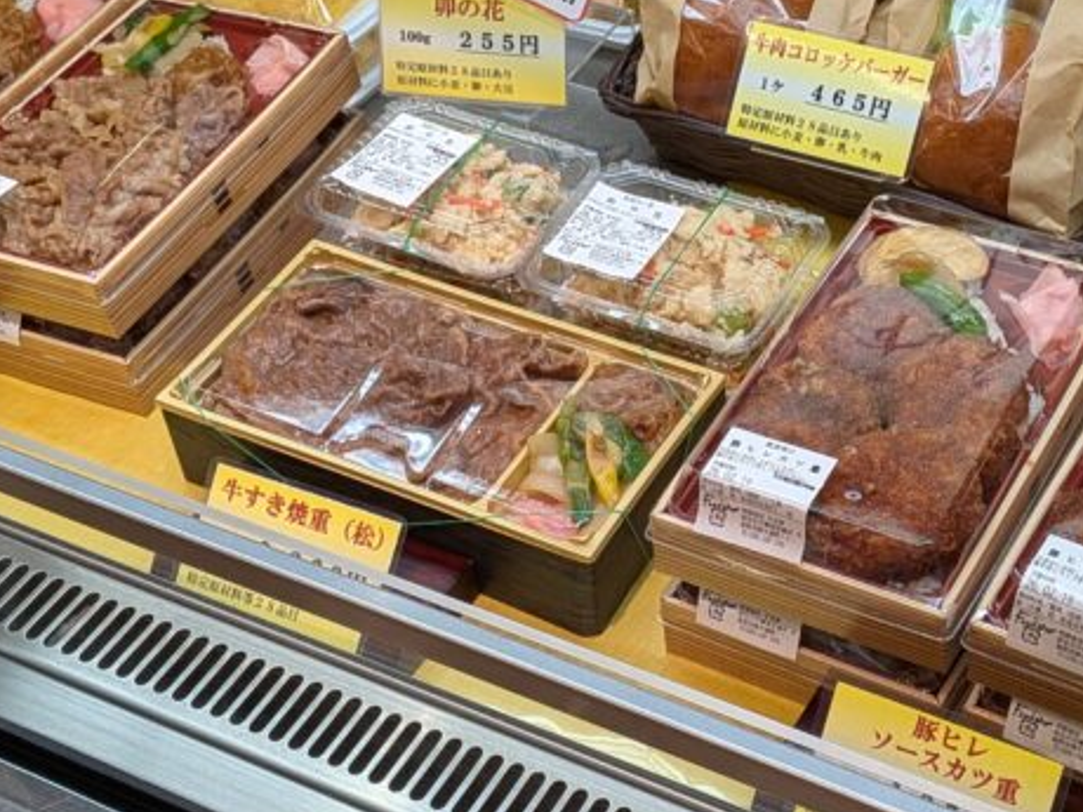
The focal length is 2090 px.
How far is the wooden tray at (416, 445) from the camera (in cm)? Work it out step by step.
Opposite edges: (174, 381), (647, 569)
Physical size ≈ 24.0 cm
Size in pixels = √((647 - 174)² + (569 - 381)²) = 509 px
Depth = focal length · physical size / size in pixels = 2090 · 24.0 / 509 = 98.5 cm
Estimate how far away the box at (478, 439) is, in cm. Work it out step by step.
Opposite edges: (169, 385), (642, 574)
Physical size ≈ 24.0 cm
Size in pixels = √((642 - 169)² + (574 - 385)²) = 509 px
Depth = focal length · physical size / size in pixels = 2090 · 24.0 / 509 = 98.5 cm
